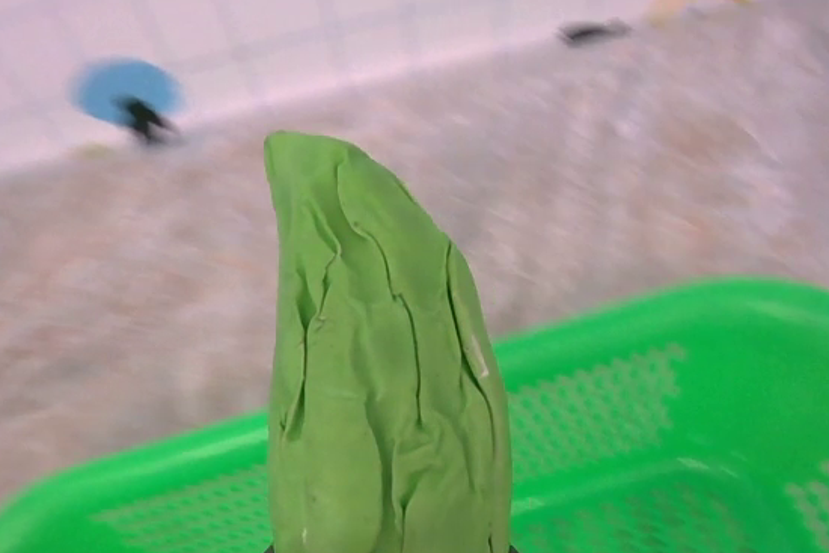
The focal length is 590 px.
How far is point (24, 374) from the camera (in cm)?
40.3
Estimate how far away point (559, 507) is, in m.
0.278
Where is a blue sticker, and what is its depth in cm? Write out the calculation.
Pixel: (112, 80)
Edge pixels: (74, 91), (180, 91)
Apparent size = 180 - 74 = 106 px
True size: about 9.0 cm
Depth = focal length * true size / apparent size = 590 * 9.0 / 106 = 50.1 cm
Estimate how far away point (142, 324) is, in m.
0.402
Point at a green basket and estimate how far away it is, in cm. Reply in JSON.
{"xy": [685, 416], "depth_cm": 25.2}
